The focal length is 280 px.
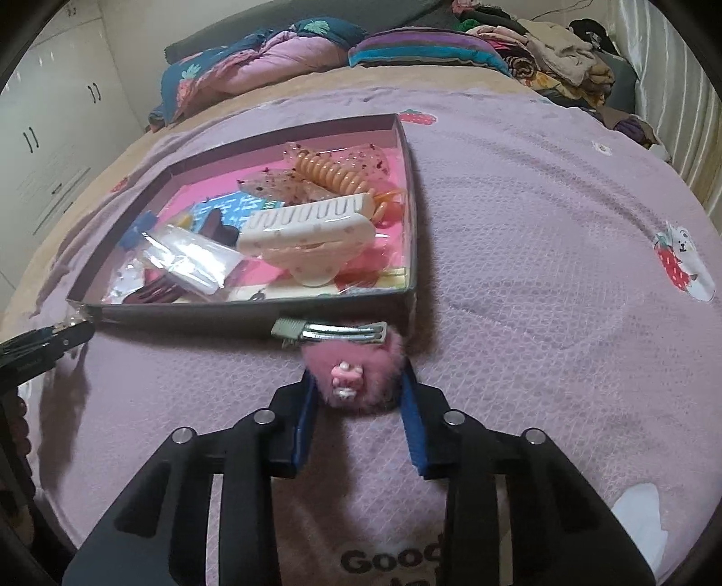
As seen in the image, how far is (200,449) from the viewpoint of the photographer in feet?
0.209

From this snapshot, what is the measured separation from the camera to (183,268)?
0.490 feet

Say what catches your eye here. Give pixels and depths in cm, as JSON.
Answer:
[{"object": "lilac bedspread", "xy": [542, 280], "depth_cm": 13.2}]

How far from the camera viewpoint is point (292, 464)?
2.52 inches

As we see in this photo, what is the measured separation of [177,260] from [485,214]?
207 millimetres

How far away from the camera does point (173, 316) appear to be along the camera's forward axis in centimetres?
12.3

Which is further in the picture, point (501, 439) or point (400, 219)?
point (400, 219)

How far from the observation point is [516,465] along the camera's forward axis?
0.060 m

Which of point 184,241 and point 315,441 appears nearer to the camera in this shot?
point 315,441

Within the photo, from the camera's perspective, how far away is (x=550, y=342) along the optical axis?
110 millimetres

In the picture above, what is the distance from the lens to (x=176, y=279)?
0.148 meters

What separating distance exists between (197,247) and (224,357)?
81 millimetres

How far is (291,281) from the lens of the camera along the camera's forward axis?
6.31 inches

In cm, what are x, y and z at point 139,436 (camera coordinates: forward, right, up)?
(10.8, -12.9, -8.2)

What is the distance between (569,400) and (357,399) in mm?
96

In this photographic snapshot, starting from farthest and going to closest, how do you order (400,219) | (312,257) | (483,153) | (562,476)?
(483,153)
(400,219)
(312,257)
(562,476)

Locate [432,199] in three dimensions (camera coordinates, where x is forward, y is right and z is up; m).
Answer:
(0.185, 0.053, 0.069)

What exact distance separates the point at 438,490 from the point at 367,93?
1.827ft
